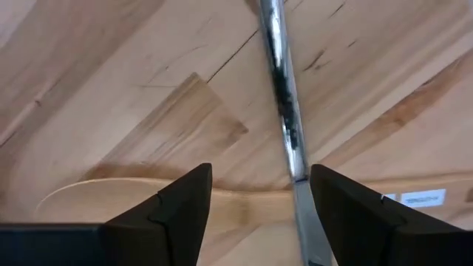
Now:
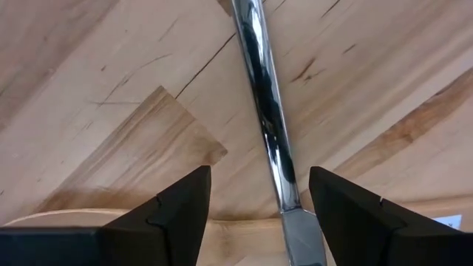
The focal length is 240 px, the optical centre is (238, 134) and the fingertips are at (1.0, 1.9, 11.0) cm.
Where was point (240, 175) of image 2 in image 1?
[258, 151]
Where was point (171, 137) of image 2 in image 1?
[200, 118]
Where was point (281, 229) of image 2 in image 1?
[292, 199]
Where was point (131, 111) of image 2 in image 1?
[167, 94]
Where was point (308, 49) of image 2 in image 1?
[318, 43]
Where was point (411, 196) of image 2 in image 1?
[404, 173]
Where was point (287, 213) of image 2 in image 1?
[297, 183]
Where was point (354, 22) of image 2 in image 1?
[356, 21]
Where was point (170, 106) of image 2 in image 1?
[201, 90]
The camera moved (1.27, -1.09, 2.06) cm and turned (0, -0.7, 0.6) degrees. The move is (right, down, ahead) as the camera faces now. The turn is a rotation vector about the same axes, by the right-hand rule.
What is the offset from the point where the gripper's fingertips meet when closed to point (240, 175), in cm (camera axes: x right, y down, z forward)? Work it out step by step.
Match in image 1: (258, 151)
Lens distortion: small
With the camera's turn undone = (258, 151) rotated by (0, 0.7, -0.6) degrees = (261, 151)
Shift in y = 151 - 175 = -24 px
Pixels from centre = 151 - 134 = 17 px
Depth = (focal length × move down - pixels from centre × move ahead) / shift = (240 × (-1.09) - 17 × 2.06) / (-24) = (-261.6 - 35.02) / (-24) = -296.62 / (-24) = 12.4 cm
Right of the camera = (x - centre x) × depth / focal length = (240 - 238) × 12.4 / 240 = 0.1 cm
Down from the camera = (y - centre y) × depth / focal length = (175 - 134) × 12.4 / 240 = 2.1 cm
Offset = (right, down, depth) - fingertips = (0.1, 2.1, 12.4) - (1.0, 1.9, 11.0) = (-0.9, 0.2, 1.4) cm
Between the fingers? maybe
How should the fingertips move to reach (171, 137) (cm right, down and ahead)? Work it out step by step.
Match in image 1: (200, 118)
Lens distortion: small
With the camera's turn undone = (200, 118) rotated by (0, 0.7, -0.6) degrees = (203, 118)
Shift in x = 203 - 171 = 32 px
Pixels from centre = 203 - 238 = -35 px
Depth = (focal length × move right - pixels from centre × move ahead) / shift = (240 × 1.27 - (-35) × 2.06) / 32 = (304.8 - (-72.1)) / 32 = 376.9 / 32 = 11.8 cm
Right of the camera = (x - centre x) × depth / focal length = (171 - 238) × 11.8 / 240 = -3.3 cm
Down from the camera = (y - centre y) × depth / focal length = (137 - 134) × 11.8 / 240 = 0.1 cm
Offset = (right, down, depth) - fingertips = (-3.3, 0.1, 11.8) - (1.0, 1.9, 11.0) = (-4.3, -1.8, 0.8) cm
Between the fingers? maybe
